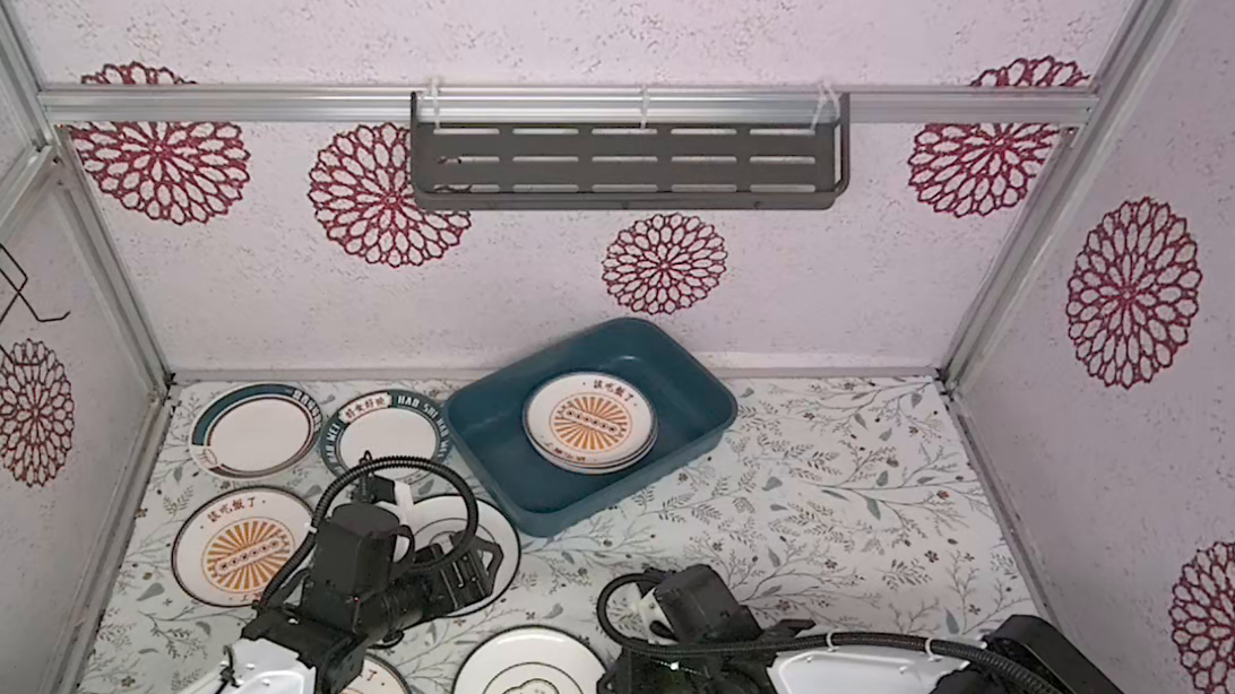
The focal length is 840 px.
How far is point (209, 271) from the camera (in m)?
1.149
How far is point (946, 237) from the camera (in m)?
1.126
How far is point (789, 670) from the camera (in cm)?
65.6
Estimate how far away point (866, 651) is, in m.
0.603
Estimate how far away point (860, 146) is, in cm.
102.3
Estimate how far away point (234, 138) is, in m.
1.000
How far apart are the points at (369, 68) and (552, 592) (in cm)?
63.7
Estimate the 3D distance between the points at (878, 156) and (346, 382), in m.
0.772
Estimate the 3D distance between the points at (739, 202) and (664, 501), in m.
0.382
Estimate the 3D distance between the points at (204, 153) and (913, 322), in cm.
99.9
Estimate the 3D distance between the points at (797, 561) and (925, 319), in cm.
45.0
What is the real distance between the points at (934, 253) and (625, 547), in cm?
58.9
